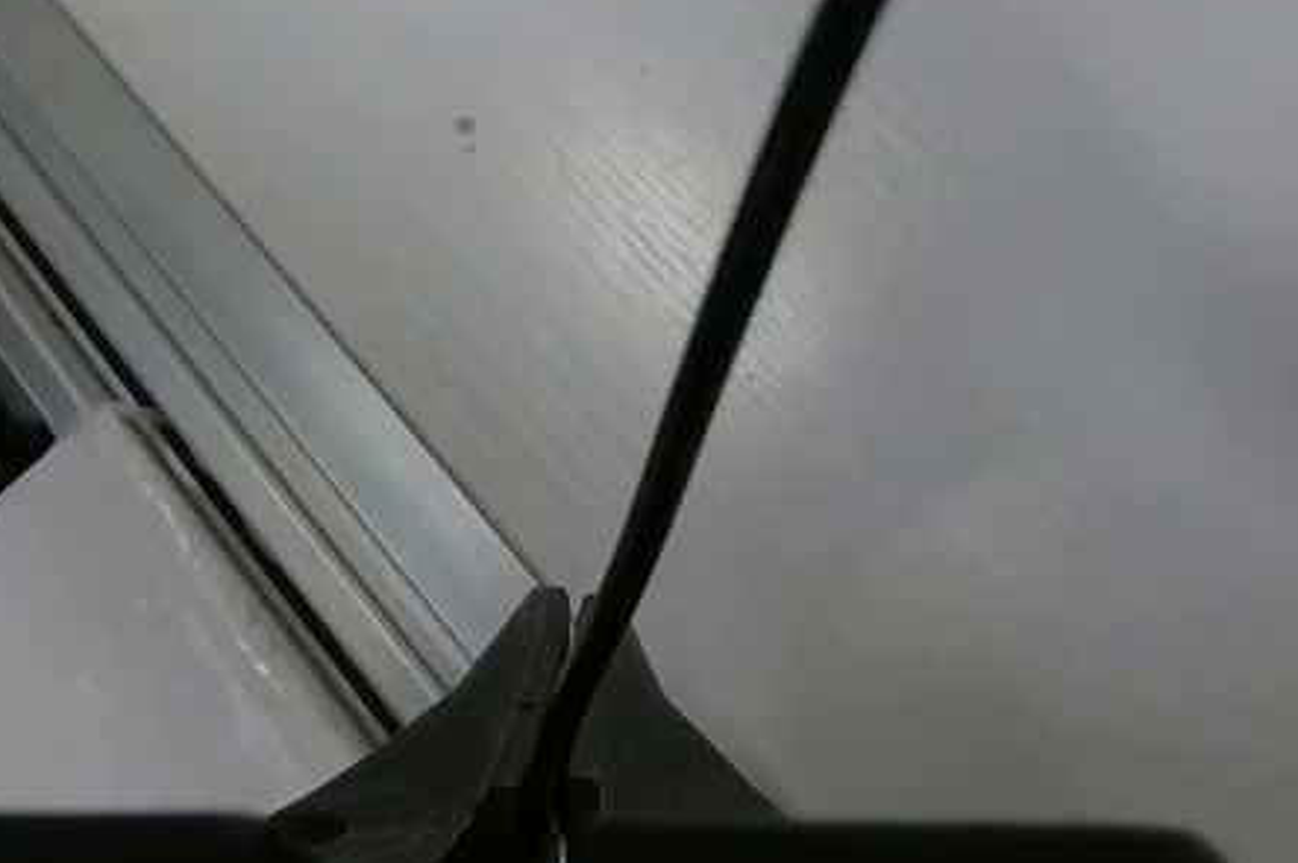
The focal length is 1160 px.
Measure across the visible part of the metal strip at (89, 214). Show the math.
Real size ≈ 3.7 cm
Edge pixels: (41, 252), (175, 147)
Size in pixels = √((175 - 41)² + (252 - 147)²) = 170 px
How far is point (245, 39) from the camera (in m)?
0.237
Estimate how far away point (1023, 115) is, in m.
0.197
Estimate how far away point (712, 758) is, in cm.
9.2
